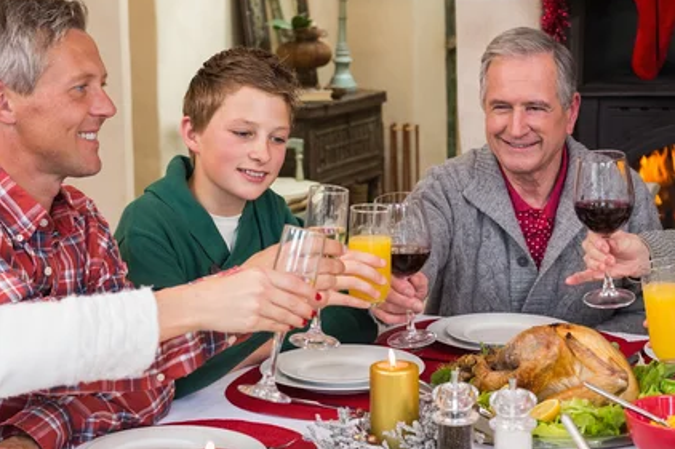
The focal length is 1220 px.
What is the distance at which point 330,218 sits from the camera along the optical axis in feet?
6.04

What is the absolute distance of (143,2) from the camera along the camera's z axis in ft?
16.9

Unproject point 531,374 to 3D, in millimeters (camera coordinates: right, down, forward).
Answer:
(277, 214, 1743)

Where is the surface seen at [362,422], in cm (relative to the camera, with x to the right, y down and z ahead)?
(3, 27, 166)

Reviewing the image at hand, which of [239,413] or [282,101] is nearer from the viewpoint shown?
[239,413]

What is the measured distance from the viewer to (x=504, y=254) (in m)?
2.66

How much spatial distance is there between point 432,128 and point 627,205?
16.0 feet

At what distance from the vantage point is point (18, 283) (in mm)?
1709

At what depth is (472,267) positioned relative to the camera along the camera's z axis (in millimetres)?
2675

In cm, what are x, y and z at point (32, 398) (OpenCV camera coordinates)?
(-44, 25, 177)

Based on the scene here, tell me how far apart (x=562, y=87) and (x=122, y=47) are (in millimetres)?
2618

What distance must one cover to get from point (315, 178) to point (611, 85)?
187 cm

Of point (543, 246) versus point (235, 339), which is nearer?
point (235, 339)

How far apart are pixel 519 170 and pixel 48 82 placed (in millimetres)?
1105

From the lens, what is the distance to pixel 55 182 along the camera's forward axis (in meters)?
2.03

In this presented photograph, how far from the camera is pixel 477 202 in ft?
8.78

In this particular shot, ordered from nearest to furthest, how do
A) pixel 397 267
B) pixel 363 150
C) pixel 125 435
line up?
pixel 125 435
pixel 397 267
pixel 363 150

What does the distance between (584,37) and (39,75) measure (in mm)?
2681

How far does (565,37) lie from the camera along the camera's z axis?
409 centimetres

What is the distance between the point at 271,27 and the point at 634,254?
385 centimetres

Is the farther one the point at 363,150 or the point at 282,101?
the point at 363,150

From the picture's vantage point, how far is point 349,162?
6097mm

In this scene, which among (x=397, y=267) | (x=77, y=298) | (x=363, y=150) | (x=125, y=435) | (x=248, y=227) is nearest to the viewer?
(x=77, y=298)
